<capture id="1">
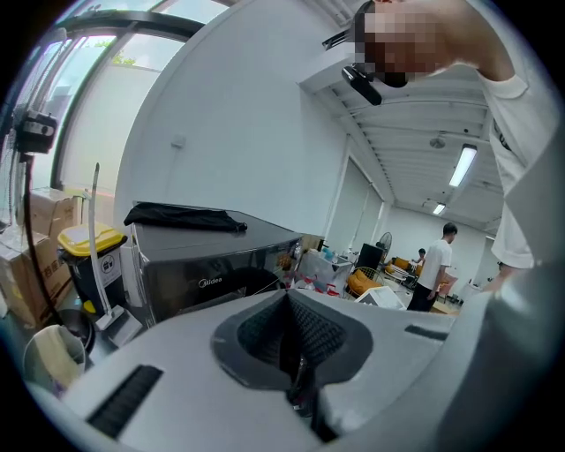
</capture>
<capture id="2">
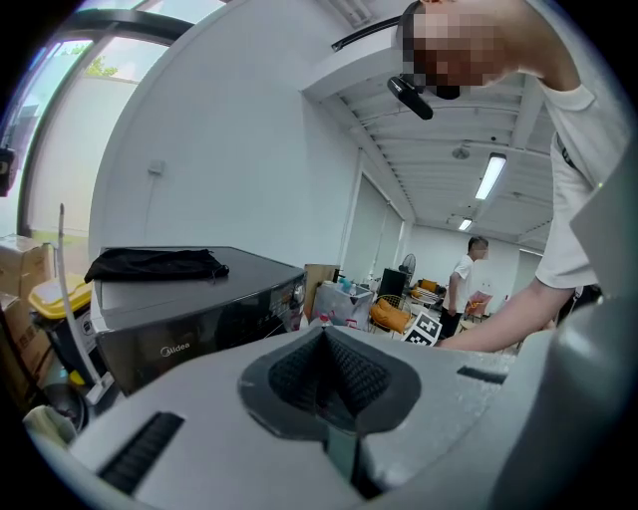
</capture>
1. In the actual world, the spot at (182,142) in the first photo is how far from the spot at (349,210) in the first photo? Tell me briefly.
About 9.8 ft, straight-line.
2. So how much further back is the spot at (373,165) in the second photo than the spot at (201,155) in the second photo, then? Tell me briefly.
My estimate is 5.1 ft.
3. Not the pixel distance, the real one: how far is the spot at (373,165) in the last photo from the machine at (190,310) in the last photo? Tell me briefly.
Roughly 9.3 ft.
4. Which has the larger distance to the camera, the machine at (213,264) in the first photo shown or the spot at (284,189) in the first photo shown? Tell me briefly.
It would be the spot at (284,189) in the first photo shown.
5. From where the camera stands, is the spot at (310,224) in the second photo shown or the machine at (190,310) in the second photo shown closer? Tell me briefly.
The machine at (190,310) in the second photo shown is in front.
